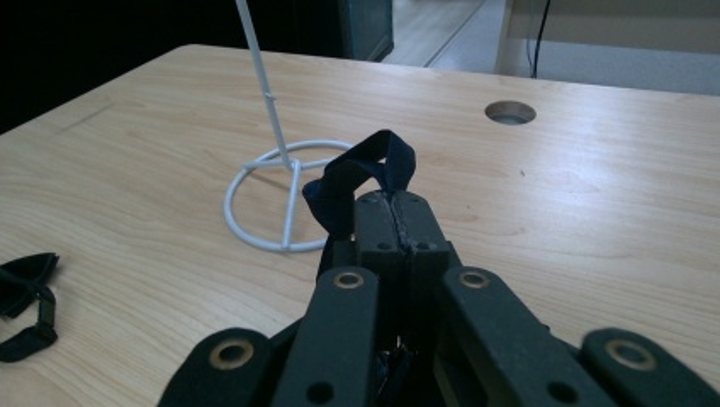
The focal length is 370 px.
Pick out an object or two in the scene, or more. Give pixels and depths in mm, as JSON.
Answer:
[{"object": "bench", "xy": [593, 195], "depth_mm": 278}]

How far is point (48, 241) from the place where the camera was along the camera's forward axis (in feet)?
0.971

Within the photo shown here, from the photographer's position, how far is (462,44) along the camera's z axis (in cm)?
221.3

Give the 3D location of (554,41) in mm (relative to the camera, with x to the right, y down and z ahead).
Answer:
(696, -577, 1308)

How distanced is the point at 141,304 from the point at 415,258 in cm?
23.3

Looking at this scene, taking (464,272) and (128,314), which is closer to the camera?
(464,272)

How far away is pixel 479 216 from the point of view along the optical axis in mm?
273

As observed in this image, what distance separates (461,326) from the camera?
0.064 m

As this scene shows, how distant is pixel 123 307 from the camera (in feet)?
0.796

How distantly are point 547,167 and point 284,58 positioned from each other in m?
0.400

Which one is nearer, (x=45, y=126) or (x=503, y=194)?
(x=503, y=194)

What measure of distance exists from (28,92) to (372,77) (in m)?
0.792

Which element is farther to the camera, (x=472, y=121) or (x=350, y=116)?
(x=350, y=116)

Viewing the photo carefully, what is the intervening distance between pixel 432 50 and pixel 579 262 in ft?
7.239

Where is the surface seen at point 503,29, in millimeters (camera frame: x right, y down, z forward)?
(536, -646, 1366)

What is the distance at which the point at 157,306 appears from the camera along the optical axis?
0.791 feet

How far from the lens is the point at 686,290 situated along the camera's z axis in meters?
0.215

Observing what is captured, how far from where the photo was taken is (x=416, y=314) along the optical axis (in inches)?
3.21
